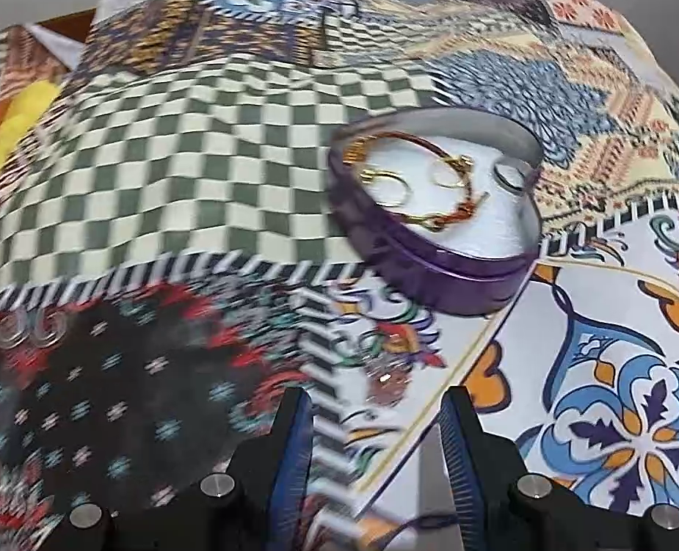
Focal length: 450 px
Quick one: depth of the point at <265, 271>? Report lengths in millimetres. 180
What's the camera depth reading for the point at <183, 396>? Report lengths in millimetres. 139
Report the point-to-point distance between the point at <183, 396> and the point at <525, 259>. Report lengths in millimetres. 128
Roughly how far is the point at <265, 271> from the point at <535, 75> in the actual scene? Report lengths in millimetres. 234
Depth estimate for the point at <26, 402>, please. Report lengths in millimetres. 153
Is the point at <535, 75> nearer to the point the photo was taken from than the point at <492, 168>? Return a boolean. False
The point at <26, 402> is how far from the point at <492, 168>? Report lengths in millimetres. 233
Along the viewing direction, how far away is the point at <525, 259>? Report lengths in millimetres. 154
